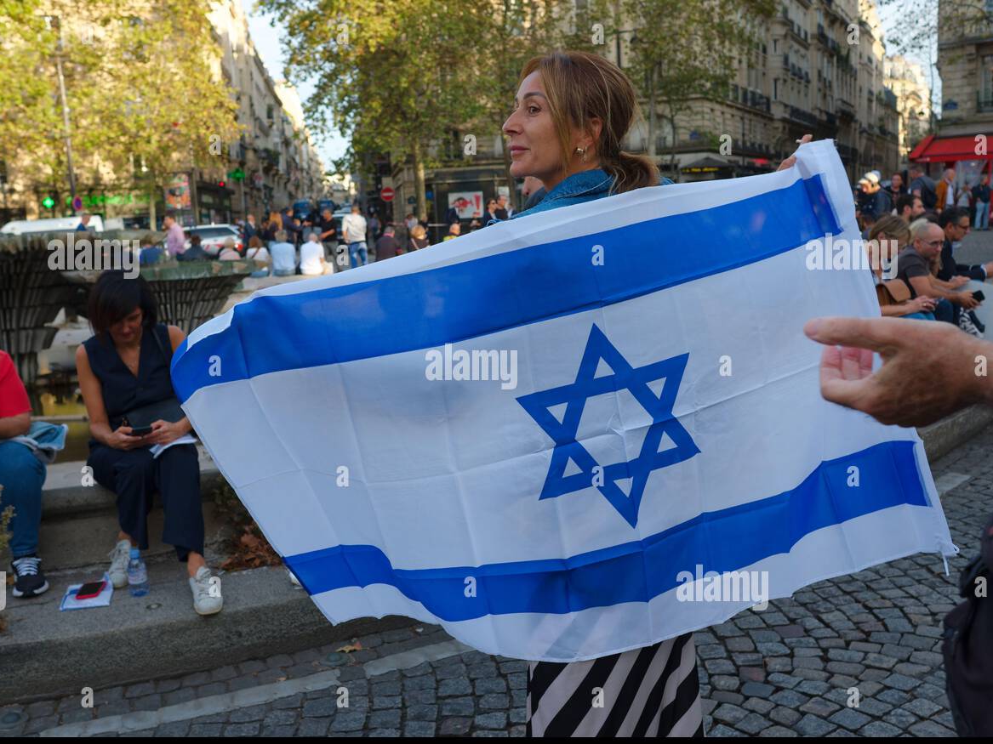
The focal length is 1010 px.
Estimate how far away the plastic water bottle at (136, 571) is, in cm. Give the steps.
Edge pixels: (133, 547), (139, 596)
True size ≈ 22.9 cm
Size in pixels = √((139 - 133)² + (596 - 547)²) = 49 px
Distance from the camera = focal length · true size / size in pixels = 1010 · 22.9 / 49 = 472.0 cm
